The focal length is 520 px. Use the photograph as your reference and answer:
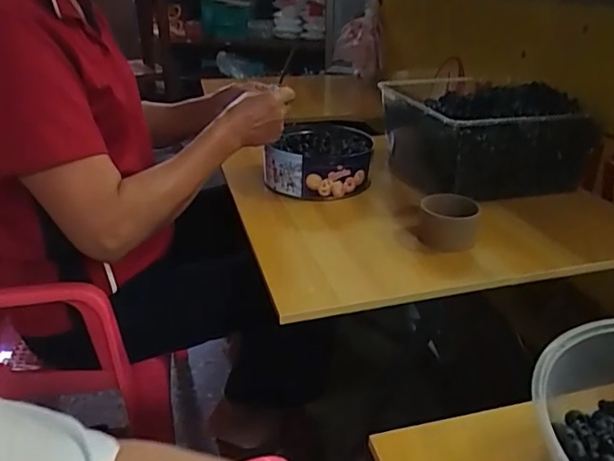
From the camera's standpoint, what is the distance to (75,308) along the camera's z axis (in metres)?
0.751

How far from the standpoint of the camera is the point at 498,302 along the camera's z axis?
42.13 inches

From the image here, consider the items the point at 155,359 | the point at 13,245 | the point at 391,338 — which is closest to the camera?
the point at 13,245

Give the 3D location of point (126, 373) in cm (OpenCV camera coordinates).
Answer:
(-29.4, 23.3, 84.0)

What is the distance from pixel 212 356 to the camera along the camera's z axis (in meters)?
1.403

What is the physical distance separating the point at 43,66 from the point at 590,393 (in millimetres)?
684

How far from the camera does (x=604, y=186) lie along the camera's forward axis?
3.291 feet

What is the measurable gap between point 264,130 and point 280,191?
0.124 meters

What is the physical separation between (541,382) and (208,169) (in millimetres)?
525

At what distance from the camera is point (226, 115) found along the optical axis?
770mm

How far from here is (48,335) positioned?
0.785 meters

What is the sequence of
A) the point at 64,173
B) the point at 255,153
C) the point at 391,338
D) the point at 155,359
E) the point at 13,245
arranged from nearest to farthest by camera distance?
1. the point at 64,173
2. the point at 13,245
3. the point at 155,359
4. the point at 255,153
5. the point at 391,338

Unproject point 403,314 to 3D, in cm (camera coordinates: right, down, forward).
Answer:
(21.5, 18.7, 114.7)

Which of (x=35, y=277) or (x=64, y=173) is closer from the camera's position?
(x=64, y=173)

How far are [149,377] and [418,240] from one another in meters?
0.505

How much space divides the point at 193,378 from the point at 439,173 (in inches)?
31.75

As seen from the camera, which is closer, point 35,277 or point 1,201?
point 1,201

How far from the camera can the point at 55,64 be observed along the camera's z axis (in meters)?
0.656

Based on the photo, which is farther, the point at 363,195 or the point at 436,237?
the point at 363,195

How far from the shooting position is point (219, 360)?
1.396 metres

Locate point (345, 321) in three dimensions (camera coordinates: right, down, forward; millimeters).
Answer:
(90, 212, 1199)

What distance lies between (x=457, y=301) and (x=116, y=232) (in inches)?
29.19

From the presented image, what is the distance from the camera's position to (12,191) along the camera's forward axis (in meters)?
0.666
